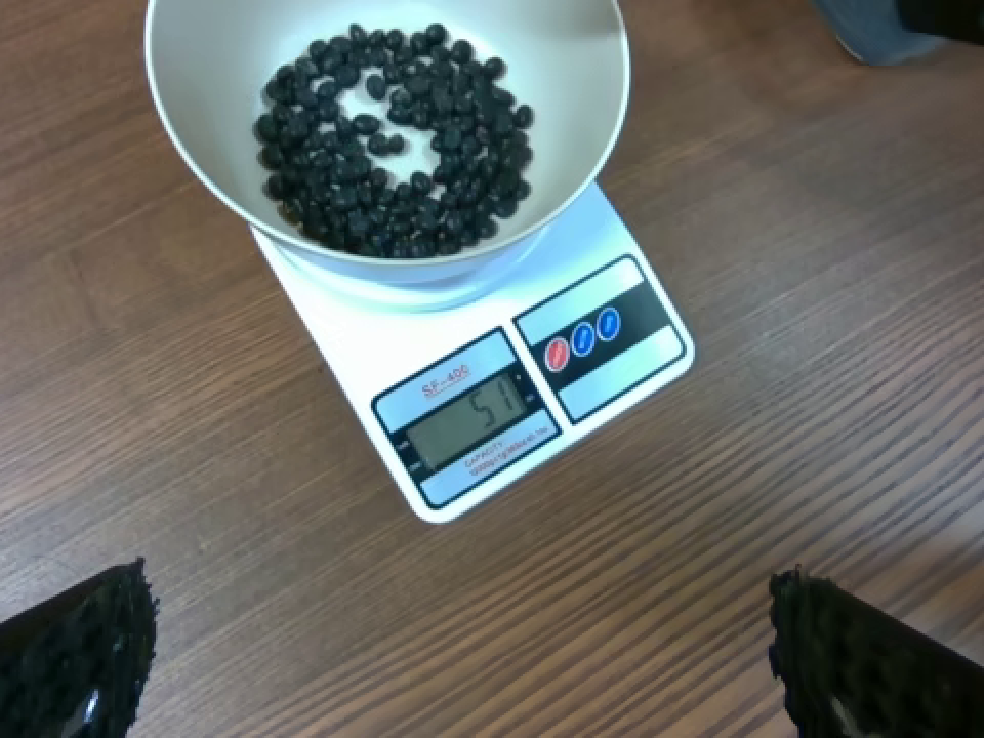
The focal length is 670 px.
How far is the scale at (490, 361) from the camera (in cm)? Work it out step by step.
True size ≈ 14.9 cm
Edge pixels: (341, 382), (620, 220)
Size in the image = √((620 - 341)² + (382 - 220)²) = 323 px
Distance = focal length · true size / size in the image = 670 · 14.9 / 323 = 30.9 cm
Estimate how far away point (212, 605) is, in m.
0.280
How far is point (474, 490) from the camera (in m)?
0.288
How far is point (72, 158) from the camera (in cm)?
31.2
